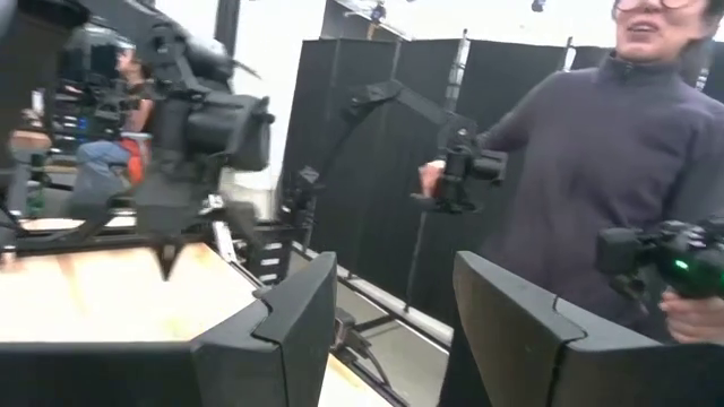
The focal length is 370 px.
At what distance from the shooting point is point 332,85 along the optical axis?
2.63 m

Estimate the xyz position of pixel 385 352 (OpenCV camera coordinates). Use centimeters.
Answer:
(10.6, 75.3, 188.8)

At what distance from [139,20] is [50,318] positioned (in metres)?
0.39

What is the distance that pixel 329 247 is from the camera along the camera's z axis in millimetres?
2699

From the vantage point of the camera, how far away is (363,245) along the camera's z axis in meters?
2.47

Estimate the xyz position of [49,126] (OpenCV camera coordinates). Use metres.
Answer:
(-1.453, -0.370, 1.668)

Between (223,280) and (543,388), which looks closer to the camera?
(543,388)

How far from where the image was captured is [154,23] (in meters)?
0.33

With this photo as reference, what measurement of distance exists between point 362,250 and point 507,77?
4.472ft

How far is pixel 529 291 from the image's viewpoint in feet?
0.26

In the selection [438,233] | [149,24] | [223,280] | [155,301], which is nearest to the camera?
[149,24]

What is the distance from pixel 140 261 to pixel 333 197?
2.02 meters

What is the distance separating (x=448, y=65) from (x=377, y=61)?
553 millimetres

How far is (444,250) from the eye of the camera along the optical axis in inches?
81.39

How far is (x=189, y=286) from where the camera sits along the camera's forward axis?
23.99 inches

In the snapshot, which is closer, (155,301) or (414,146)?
(155,301)

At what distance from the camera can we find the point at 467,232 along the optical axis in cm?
197.4

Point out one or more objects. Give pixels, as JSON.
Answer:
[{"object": "person", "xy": [612, 147]}]
